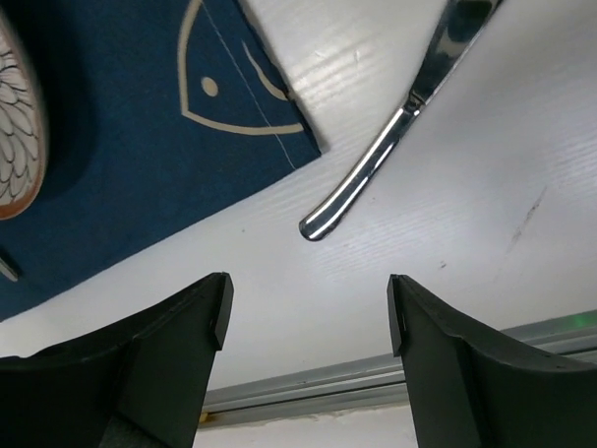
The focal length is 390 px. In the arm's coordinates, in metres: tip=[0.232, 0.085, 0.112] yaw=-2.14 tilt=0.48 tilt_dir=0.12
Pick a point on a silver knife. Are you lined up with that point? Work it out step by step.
Silver knife: at (464, 19)
Going straight down, the gripper lands at: (368, 186)
Offset right in the picture ≈ 0.041 m
Offset up in the picture ≈ 0.089 m
Picture right, in the arm's axes = (cos(yaw), sin(yaw)) = (cos(-2.14), sin(-2.14)) = (-0.539, -0.842)
Picture up, in the arm's axes = (-sin(yaw), cos(yaw)) = (0.842, -0.539)
Move = offset right × picture right + offset up × picture up = 0.041 × (-0.539, -0.842) + 0.089 × (0.842, -0.539) = (0.053, -0.082) m
Goal = tip + move = (0.232, 0.085) + (0.053, -0.082) = (0.285, 0.003) m
Distance to move = √(0.053² + (-0.082)²) = 0.098 m
Lined up (within 0.02 m)? 0.098 ≥ 0.02, so no
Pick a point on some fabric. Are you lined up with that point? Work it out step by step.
Fabric: at (175, 123)
Going straight down, the gripper lands at: (368, 186)
Offset right in the picture ≈ -0.129 m
Offset up in the picture ≈ 0.029 m
Picture right, in the arm's axes = (cos(yaw), sin(yaw)) = (cos(-2.14), sin(-2.14)) = (-0.539, -0.842)
Picture up, in the arm's axes = (-sin(yaw), cos(yaw)) = (0.842, -0.539)
Move = offset right × picture right + offset up × picture up = -0.129 × (-0.539, -0.842) + 0.029 × (0.842, -0.539) = (0.094, 0.093) m
Goal = tip + move = (0.232, 0.085) + (0.094, 0.093) = (0.326, 0.178) m
Distance to move = √(0.094² + 0.093²) = 0.132 m
Lined up (within 0.02 m)? 0.132 ≥ 0.02, so no
